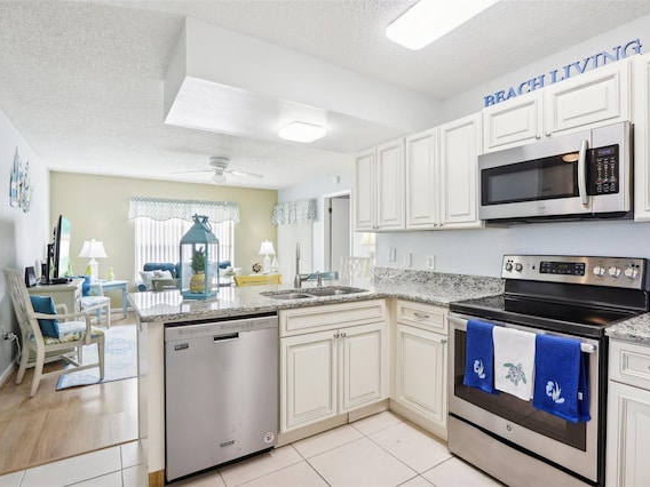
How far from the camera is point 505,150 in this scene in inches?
83.2

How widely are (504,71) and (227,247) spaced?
6.16 m

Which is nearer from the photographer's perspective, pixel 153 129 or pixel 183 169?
pixel 153 129

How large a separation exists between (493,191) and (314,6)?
1468mm

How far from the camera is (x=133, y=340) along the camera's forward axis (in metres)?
4.46

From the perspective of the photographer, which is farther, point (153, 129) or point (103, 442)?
point (153, 129)

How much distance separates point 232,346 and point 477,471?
1.48 m

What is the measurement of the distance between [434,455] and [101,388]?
2.74 metres

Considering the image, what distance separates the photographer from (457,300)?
2137 millimetres

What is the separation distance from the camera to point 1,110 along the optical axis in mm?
3124

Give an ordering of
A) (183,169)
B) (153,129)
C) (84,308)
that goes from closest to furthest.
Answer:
(153,129) → (84,308) → (183,169)

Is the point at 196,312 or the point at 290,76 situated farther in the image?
the point at 290,76

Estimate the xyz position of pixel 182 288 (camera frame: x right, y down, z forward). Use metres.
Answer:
(-0.89, 0.28, 2.18)

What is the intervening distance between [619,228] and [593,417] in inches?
41.7

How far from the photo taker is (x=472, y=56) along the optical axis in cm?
229

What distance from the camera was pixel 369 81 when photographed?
2554 mm

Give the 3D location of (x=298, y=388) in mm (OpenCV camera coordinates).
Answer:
(-160, 860, 2084)

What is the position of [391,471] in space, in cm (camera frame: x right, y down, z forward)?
(36, 123, 189)

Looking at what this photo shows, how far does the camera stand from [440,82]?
8.75 feet

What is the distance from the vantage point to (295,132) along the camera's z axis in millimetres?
2560

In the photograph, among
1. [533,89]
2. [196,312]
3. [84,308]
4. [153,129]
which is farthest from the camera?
[84,308]

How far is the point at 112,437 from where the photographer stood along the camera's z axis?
88.8 inches

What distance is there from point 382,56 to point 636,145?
1467 millimetres
